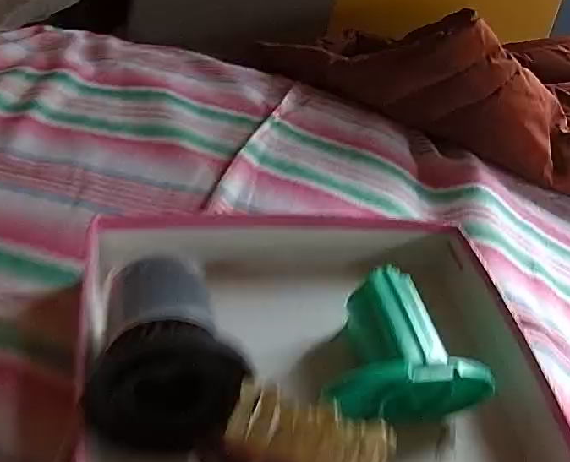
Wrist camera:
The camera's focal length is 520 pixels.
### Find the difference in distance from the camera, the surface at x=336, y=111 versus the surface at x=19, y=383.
22.5 cm

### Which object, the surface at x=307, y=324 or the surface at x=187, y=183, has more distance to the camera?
the surface at x=187, y=183

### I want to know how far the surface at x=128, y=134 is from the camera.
32.9 cm

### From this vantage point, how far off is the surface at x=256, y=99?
39.3 cm

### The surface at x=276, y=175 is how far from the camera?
31.9 cm

